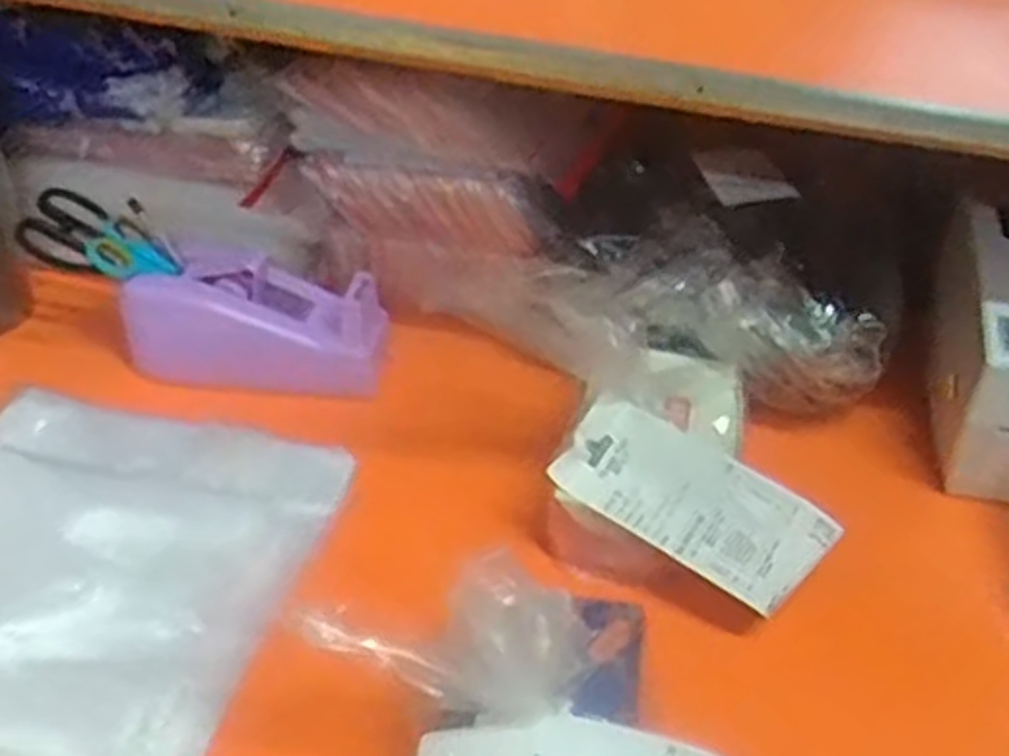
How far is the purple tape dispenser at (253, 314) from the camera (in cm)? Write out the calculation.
Edges: (120, 310), (388, 333)
Actual size: about 21.5 cm
Size in the image = sqrt((388 - 120)^2 + (333 - 310)^2) = 269 px
Focal length: about 1090 px
Distance from the camera = focal length * actual size / size in the image = 1090 * 21.5 / 269 = 87.1 cm
